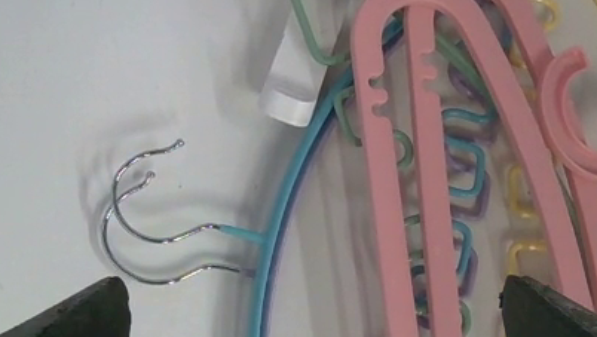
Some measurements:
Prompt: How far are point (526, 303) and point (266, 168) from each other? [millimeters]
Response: 234 mm

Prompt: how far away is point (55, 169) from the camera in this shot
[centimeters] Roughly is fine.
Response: 33 cm

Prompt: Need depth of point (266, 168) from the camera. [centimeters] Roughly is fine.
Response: 35 cm

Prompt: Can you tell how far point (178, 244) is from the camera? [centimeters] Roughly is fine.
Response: 33 cm

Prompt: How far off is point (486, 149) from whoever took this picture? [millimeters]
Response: 381 mm

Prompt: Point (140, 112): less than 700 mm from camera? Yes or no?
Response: yes

